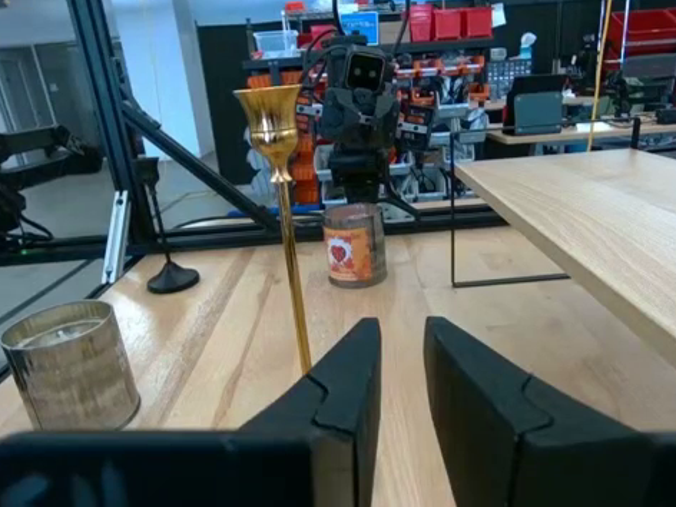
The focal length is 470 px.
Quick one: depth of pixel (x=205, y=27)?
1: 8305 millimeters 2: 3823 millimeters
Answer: 2
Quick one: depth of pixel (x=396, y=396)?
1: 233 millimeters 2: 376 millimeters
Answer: 2
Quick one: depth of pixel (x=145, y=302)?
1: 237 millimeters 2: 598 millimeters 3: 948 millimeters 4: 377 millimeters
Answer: 2
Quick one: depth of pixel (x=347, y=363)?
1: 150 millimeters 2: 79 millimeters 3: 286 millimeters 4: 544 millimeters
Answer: 2
